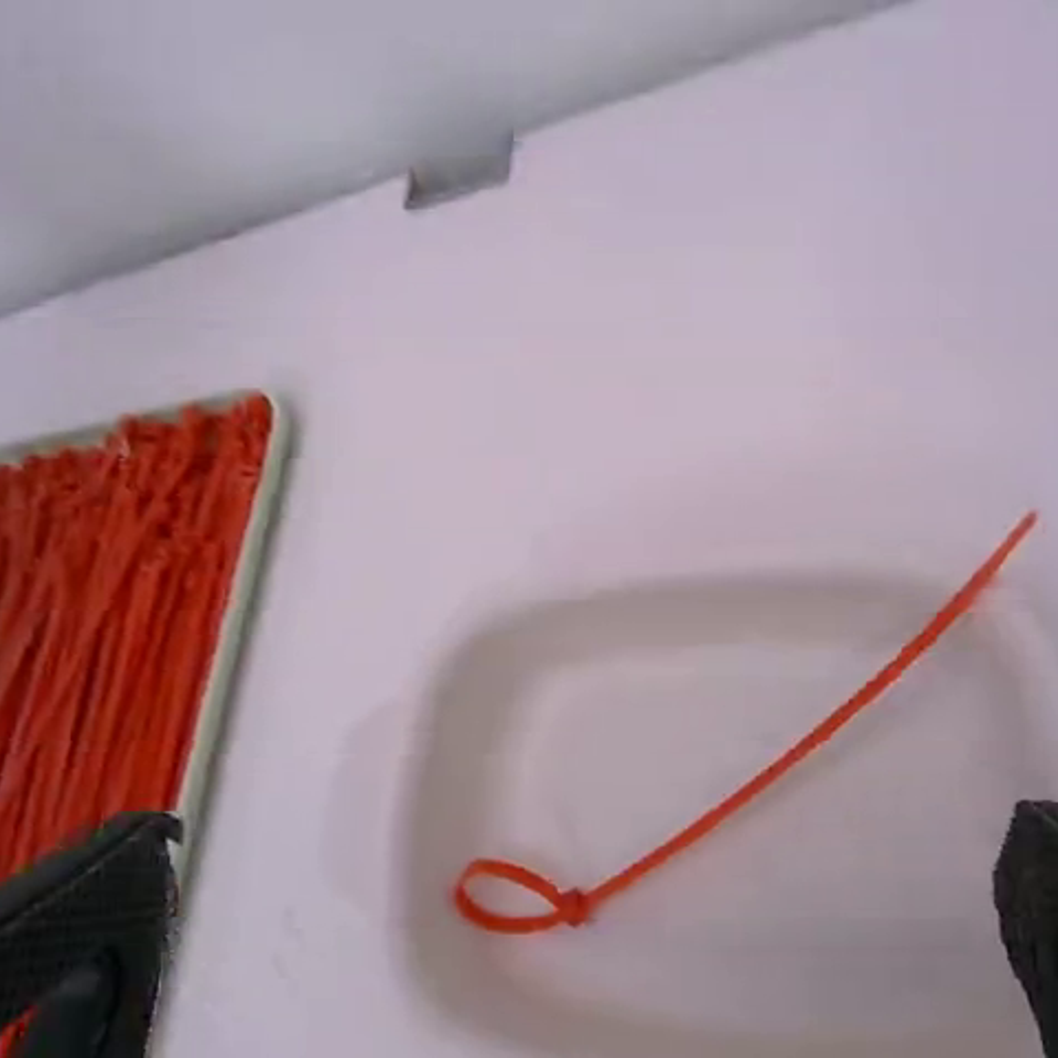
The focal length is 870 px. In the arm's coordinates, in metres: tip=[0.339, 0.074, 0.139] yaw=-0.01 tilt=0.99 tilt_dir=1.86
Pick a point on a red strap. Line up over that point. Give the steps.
Red strap: pixel (571, 904)
Where the gripper would land: (861, 926)
Error right in the image: about -0.086 m
Error up in the image: about 0.009 m
Image right, in the arm's axes = (cos(yaw), sin(yaw)) = (cos(-0.01), sin(-0.01)) = (1.000, -0.010)
Image up, in the arm's axes = (-sin(yaw), cos(yaw)) = (0.010, 1.000)
Move = error right * image right + error up * image up = -0.086 * (1.000, -0.010) + 0.009 * (0.010, 1.000) = (-0.086, 0.010) m
Target = tip + move = (0.339, 0.074) + (-0.086, 0.010) = (0.253, 0.084) m
Distance to move = sqrt((-0.086)^2 + 0.010^2) = 0.087 m
Lined up before the move (within 0.02 m)? 0.087 >= 0.02, so no
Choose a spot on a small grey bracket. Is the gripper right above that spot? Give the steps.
Small grey bracket: pixel (444, 177)
Where the gripper would land: (861, 926)
Error right in the image: about -0.164 m
Error up in the image: about 0.374 m
Image right, in the arm's axes = (cos(yaw), sin(yaw)) = (cos(-0.01), sin(-0.01)) = (1.000, -0.010)
Image up, in the arm's axes = (-sin(yaw), cos(yaw)) = (0.010, 1.000)
Move = error right * image right + error up * image up = -0.164 * (1.000, -0.010) + 0.374 * (0.010, 1.000) = (-0.160, 0.376) m
Target = tip + move = (0.339, 0.074) + (-0.160, 0.376) = (0.179, 0.450) m
Distance to move = sqrt((-0.160)^2 + 0.376^2) = 0.409 m
Lined up (within 0.02 m)? 0.409 >= 0.02, so no
